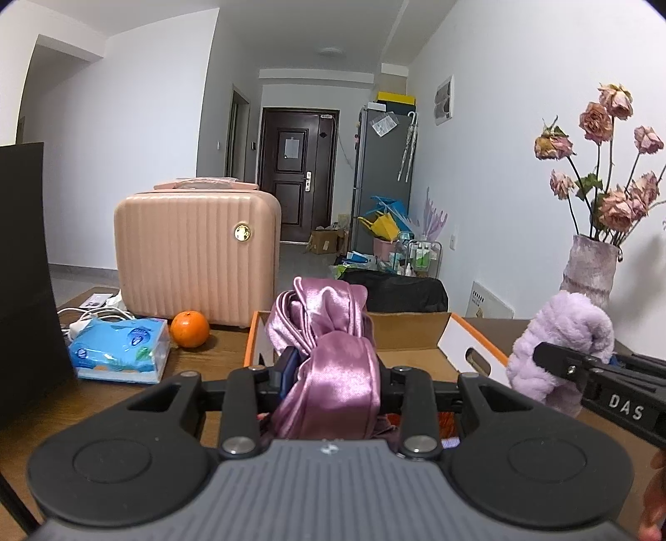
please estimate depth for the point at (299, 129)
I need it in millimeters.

4376 millimeters

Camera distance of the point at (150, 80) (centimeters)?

212.3 centimeters

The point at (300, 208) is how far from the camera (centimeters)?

476.1 centimeters

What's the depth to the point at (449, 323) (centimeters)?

50.3 centimeters

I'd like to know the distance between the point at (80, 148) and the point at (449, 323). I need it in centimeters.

364.2 centimeters

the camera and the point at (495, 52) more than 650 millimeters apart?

yes

